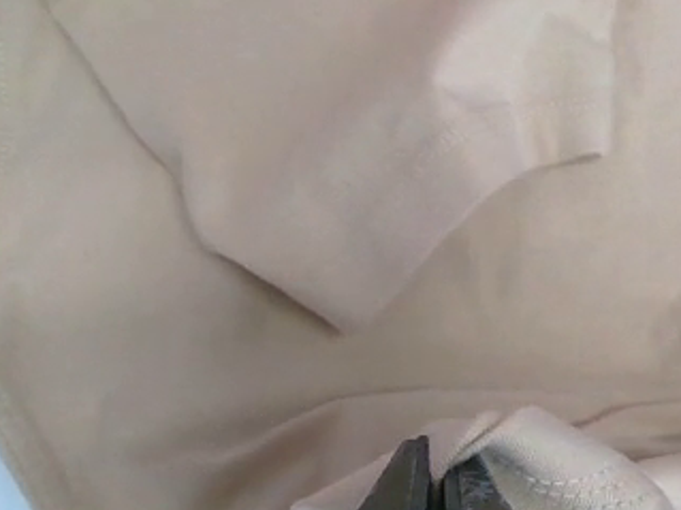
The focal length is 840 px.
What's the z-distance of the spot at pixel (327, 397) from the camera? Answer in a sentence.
The spot at pixel (327, 397) appears at a camera distance of 27.3cm.
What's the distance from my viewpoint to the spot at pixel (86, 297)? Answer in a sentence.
The z-distance from the camera to the spot at pixel (86, 297) is 27.9cm.
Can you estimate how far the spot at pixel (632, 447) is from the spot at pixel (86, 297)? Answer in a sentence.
The straight-line distance between the spot at pixel (86, 297) and the spot at pixel (632, 447) is 18.6cm.
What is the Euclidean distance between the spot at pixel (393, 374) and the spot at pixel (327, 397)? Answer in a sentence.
The vector from the spot at pixel (393, 374) to the spot at pixel (327, 397) has a length of 2.3cm.
